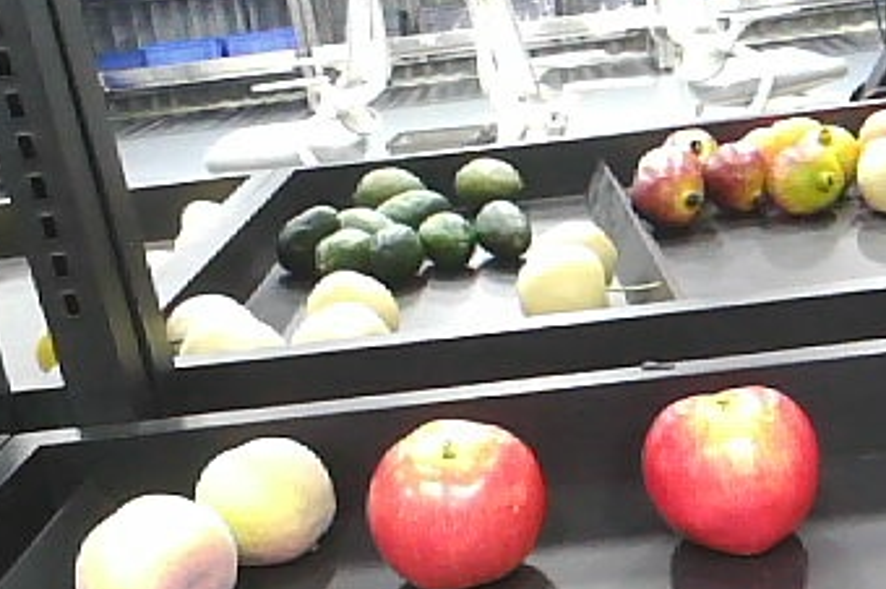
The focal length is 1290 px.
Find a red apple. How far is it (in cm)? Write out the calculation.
Position in the image: (459, 496)
Opposite edges: (368, 505), (545, 505)
Apparent size = 545 − 368 = 177 px
Real size ≈ 9.7 cm
Distance from the camera = focal length × real size / apparent size = 1290 × 9.7 / 177 = 70.7 cm
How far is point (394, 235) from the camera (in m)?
1.301
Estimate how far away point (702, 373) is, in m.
0.806
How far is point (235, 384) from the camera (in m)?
0.917
